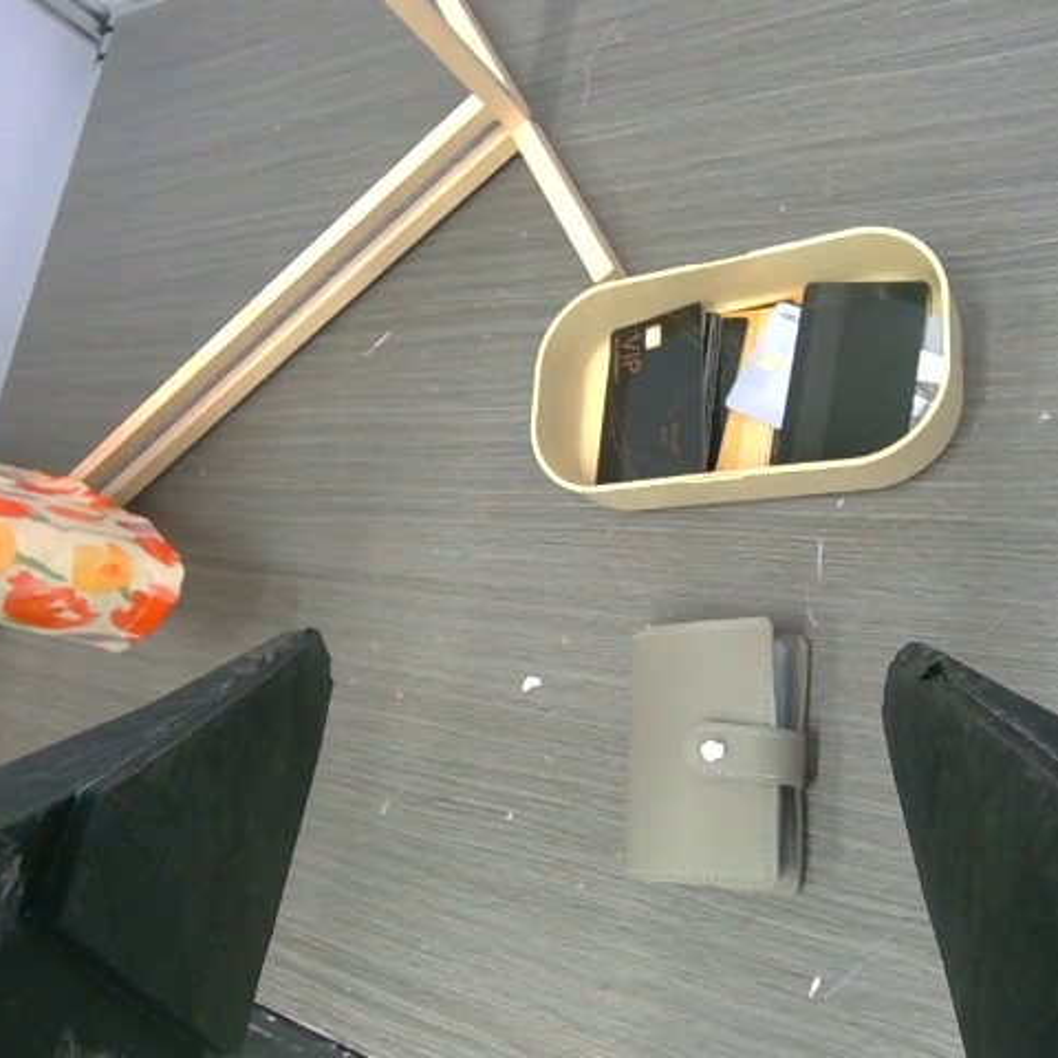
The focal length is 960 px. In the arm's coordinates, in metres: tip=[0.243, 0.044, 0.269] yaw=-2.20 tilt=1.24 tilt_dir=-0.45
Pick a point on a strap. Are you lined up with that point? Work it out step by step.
Strap: at (732, 750)
Spot straight below the gripper: (927, 774)
Offset right in the picture ≈ -0.068 m
Offset up in the picture ≈ 0.010 m
Picture right, in the arm's axes = (cos(yaw), sin(yaw)) = (cos(-2.20), sin(-2.20)) = (-0.589, -0.808)
Picture up, in the arm's axes = (-sin(yaw), cos(yaw)) = (0.808, -0.589)
Move = offset right × picture right + offset up × picture up = -0.068 × (-0.589, -0.808) + 0.010 × (0.808, -0.589) = (0.048, 0.049) m
Target = tip + move = (0.243, 0.044) + (0.048, 0.049) = (0.291, 0.093) m
Length of the move = √(0.048² + 0.049²) = 0.069 m
Lined up (within 0.02 m)? 0.069 ≥ 0.02, so no
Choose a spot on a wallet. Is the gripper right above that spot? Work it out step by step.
Wallet: at (719, 673)
Spot straight below the gripper: (927, 774)
Offset right in the picture ≈ -0.072 m
Offset up in the picture ≈ 0.041 m
Picture right, in the arm's axes = (cos(yaw), sin(yaw)) = (cos(-2.20), sin(-2.20)) = (-0.589, -0.808)
Picture up, in the arm's axes = (-sin(yaw), cos(yaw)) = (0.808, -0.589)
Move = offset right × picture right + offset up × picture up = -0.072 × (-0.589, -0.808) + 0.041 × (0.808, -0.589) = (0.076, 0.034) m
Target = tip + move = (0.243, 0.044) + (0.076, 0.034) = (0.319, 0.078) m
Length of the move = √(0.076² + 0.034²) = 0.083 m
Lined up (within 0.02 m)? 0.083 ≥ 0.02, so no
